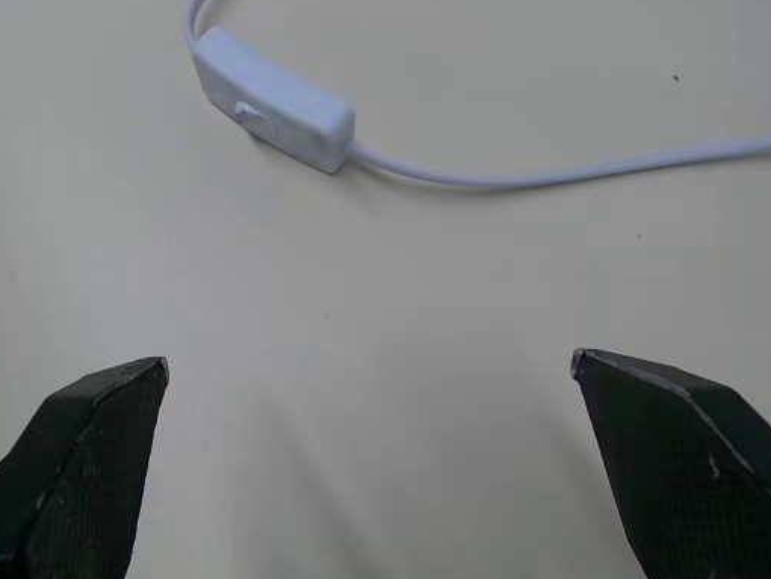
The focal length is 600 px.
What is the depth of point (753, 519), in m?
0.061
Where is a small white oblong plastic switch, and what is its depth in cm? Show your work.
Location: (268, 100)
Edges: (194, 55), (348, 147)
Size in the image = √((348 - 194)² + (147 - 55)²) = 179 px
Actual size ≈ 5.7 cm
Distance = focal length · actual size / size in the image = 600 · 5.7 / 179 = 19.1 cm
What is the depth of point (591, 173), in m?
0.191
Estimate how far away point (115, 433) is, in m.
0.079
